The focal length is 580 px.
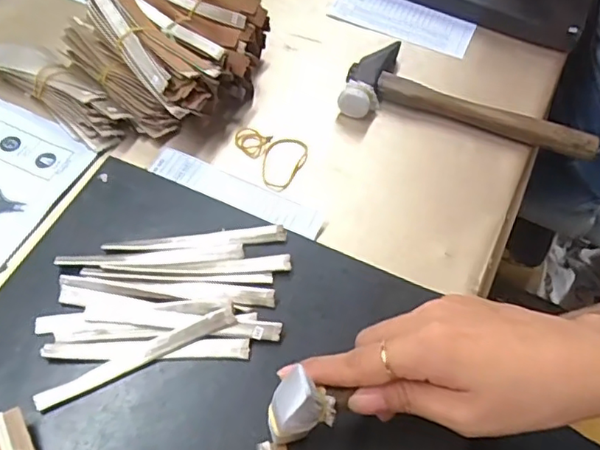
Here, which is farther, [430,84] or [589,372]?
[430,84]

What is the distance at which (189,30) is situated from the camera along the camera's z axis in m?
0.48

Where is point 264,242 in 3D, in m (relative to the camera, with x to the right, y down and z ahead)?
(-0.024, 0.012, 0.400)

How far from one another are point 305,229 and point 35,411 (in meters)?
0.22

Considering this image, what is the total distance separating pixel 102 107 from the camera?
456 millimetres

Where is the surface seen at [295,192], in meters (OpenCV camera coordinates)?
(-0.003, -0.025, 0.455)

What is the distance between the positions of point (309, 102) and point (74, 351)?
282mm

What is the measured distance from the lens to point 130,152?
1.557 feet

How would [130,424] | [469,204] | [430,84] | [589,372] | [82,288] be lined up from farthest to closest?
[430,84]
[469,204]
[82,288]
[130,424]
[589,372]

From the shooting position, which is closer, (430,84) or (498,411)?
(498,411)

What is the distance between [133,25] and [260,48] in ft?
0.39

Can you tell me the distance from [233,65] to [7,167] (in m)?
0.19

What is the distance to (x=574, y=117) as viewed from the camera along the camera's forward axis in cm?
63.1

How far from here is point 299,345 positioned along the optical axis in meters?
0.37

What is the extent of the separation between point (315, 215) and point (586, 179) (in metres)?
0.39

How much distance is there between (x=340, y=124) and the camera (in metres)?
0.50

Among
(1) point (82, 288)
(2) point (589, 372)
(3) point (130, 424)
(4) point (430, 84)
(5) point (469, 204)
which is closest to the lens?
(2) point (589, 372)

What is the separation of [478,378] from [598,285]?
0.91m

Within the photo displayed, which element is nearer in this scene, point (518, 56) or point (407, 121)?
point (407, 121)

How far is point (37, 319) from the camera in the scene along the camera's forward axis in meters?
0.36

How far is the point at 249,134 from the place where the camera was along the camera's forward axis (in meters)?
0.48

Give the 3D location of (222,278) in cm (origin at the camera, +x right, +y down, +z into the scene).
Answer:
(-5.1, 3.5, 38.2)

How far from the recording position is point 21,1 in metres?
0.57
